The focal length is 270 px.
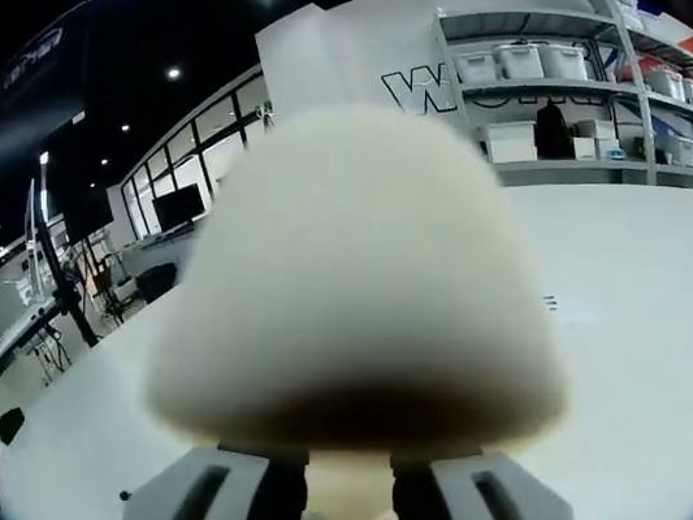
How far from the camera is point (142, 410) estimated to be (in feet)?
0.631

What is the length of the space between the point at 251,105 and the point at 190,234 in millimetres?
2136

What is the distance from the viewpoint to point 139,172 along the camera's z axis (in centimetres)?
423.0

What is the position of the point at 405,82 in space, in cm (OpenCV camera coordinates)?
(50.7, -154.3, 197.7)

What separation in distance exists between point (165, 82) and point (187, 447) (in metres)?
4.061

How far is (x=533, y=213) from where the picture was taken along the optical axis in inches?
16.77

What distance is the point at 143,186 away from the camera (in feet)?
14.179

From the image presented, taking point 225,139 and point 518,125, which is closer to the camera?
point 518,125

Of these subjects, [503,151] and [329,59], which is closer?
[503,151]

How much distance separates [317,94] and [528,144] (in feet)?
5.729

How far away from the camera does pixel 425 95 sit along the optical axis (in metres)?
1.961

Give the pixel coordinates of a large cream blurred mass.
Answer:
(356, 277)

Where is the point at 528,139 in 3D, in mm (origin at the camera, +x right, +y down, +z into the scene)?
(1241, -831, 1438)

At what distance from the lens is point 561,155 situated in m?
1.424

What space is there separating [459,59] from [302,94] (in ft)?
4.561

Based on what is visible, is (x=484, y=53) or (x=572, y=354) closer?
(x=572, y=354)

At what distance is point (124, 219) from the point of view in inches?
173.73

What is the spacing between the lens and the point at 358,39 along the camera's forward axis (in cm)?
191.5
